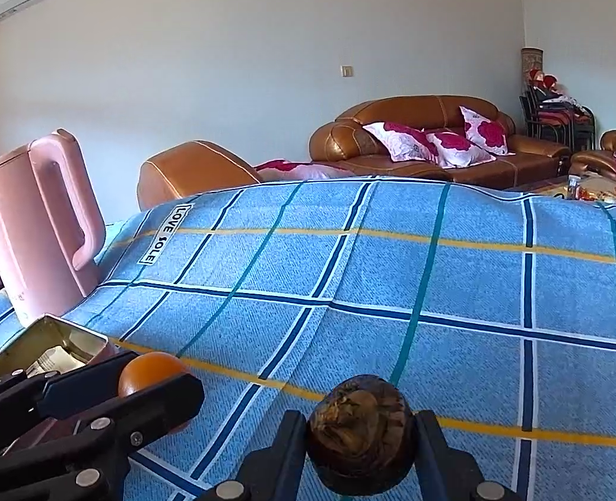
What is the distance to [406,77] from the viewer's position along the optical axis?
277.1cm

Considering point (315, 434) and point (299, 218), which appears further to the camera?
point (299, 218)

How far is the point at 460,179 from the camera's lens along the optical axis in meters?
2.044

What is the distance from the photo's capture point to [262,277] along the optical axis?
0.312 m

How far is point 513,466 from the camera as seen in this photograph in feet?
0.409

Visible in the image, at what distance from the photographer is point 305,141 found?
256.0cm

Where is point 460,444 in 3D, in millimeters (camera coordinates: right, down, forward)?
(72, 91, 144)

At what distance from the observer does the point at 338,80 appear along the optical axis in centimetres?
253.2

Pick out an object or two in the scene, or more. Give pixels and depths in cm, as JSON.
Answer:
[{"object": "orange", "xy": [146, 372], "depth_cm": 13.3}, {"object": "tin", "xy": [54, 333], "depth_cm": 26.5}, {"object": "dark brown round fruit", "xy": [361, 442], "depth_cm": 9.3}]

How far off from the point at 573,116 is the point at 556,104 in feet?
0.705

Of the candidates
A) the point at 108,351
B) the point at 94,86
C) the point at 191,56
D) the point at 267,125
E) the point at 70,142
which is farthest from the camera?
the point at 267,125

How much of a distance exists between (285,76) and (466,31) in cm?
198.3

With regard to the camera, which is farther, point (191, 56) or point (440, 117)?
point (440, 117)

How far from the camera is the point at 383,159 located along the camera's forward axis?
213.3 centimetres

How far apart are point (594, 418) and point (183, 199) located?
490 mm

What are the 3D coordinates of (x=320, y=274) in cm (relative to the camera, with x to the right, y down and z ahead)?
(1.0, 2.0, 29.2)

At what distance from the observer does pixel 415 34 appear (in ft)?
8.768

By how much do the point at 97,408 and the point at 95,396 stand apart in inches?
1.74
